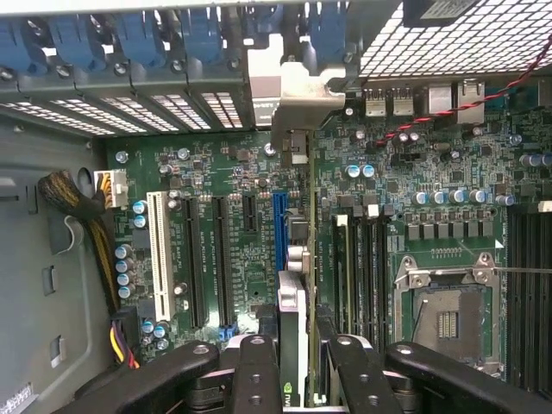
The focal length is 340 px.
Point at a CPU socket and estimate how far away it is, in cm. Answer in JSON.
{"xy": [444, 320], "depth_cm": 24.0}
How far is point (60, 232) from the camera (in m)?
0.183
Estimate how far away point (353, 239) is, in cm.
23.3
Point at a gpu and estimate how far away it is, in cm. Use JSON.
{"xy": [292, 310], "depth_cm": 13.1}
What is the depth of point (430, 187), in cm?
23.4
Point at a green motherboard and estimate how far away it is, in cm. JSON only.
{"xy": [234, 163], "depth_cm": 23.1}
